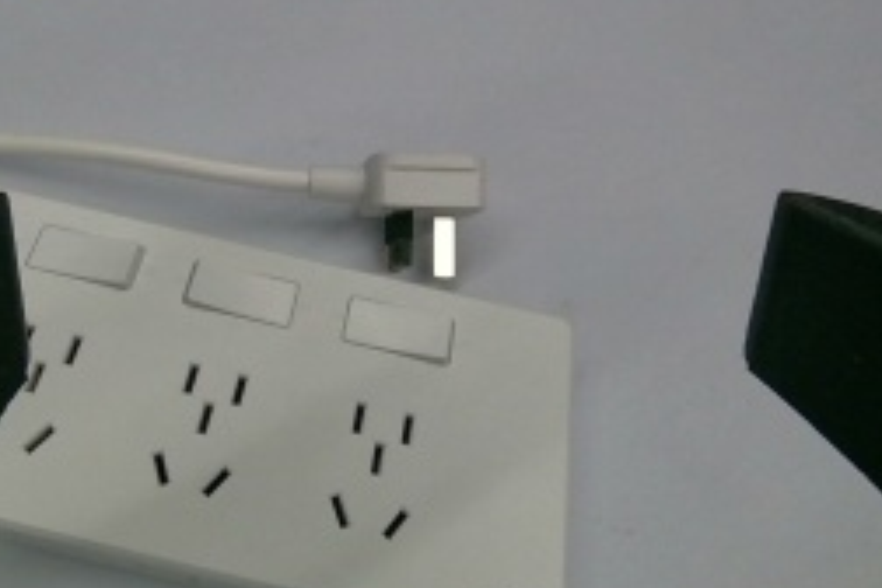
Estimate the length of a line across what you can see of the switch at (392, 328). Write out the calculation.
Physical size ≈ 2.8 cm
Edges: (347, 318), (449, 342)
Apparent size = √((449 − 347)² + (342 − 318)²) = 105 px
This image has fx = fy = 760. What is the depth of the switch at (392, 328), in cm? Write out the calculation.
Distance from the camera = focal length × physical size / apparent size = 760 × 2.8 / 105 = 20.3 cm
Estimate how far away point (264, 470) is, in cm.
18.5
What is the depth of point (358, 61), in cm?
29.1
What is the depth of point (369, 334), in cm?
20.6
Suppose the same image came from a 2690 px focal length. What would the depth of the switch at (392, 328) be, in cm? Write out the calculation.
Distance from the camera = focal length × physical size / apparent size = 2690 × 2.8 / 105 = 71.7 cm
